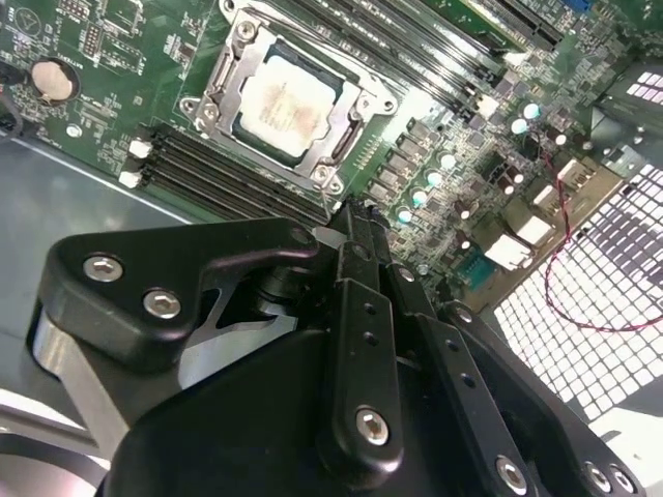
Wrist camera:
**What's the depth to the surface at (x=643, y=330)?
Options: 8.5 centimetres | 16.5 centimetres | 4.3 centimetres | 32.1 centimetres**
16.5 centimetres

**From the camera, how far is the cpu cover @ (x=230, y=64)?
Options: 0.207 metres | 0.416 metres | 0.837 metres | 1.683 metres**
0.207 metres

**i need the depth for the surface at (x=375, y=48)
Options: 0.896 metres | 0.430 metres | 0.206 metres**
0.206 metres

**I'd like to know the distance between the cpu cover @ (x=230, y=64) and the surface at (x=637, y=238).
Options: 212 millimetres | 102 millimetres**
212 millimetres

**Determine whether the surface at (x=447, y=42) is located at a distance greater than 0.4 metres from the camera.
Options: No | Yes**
No

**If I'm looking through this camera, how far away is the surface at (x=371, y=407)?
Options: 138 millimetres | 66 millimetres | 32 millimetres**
66 millimetres

